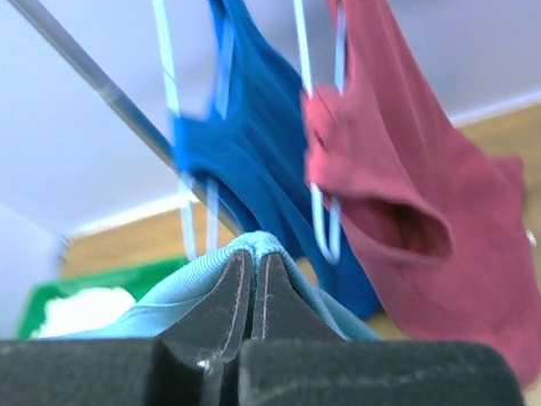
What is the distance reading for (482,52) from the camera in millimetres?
607

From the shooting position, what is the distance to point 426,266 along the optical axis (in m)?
0.397

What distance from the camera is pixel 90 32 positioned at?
1.993 ft

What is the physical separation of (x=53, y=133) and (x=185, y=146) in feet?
1.753

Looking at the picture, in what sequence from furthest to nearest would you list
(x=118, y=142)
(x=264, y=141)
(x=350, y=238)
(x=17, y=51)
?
(x=118, y=142) → (x=17, y=51) → (x=264, y=141) → (x=350, y=238)

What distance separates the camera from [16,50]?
0.635 metres

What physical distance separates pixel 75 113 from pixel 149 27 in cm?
22.0

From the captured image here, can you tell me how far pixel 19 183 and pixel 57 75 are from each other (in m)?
0.319

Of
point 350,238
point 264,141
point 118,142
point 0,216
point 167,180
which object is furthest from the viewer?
point 0,216

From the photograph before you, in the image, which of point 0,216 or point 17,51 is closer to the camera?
point 17,51

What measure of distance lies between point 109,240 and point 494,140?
75.3 centimetres

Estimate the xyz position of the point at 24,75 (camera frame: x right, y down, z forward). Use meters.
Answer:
(-0.369, -0.191, 0.670)

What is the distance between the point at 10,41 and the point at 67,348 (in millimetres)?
724

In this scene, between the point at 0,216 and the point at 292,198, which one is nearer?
the point at 292,198

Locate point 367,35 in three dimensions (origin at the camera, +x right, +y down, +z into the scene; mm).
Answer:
(88, -152, 403)

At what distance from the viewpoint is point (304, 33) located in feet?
1.899

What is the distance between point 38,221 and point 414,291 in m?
0.842

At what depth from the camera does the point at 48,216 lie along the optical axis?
97.7 centimetres

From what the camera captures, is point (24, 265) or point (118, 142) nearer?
point (118, 142)

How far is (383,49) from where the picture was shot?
1.370 feet

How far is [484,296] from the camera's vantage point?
527mm

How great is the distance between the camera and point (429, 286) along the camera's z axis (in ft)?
1.812

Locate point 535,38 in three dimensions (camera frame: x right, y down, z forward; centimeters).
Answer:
(35.4, -22.0, 58.4)
